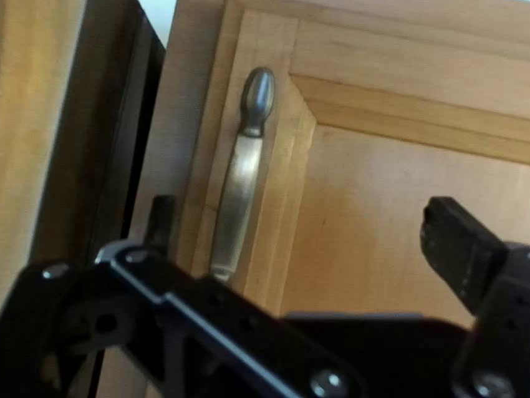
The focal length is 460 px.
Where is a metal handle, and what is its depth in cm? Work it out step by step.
Location: (260, 85)
Edge pixels: (227, 170), (256, 177)
Size in the image = √((256 - 227)² + (177 - 170)²) = 30 px
Actual size ≈ 1.3 cm
Distance = focal length · actual size / size in the image = 460 · 1.3 / 30 = 19.9 cm
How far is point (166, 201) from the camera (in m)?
0.147
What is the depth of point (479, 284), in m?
0.129
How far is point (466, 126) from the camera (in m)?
0.216
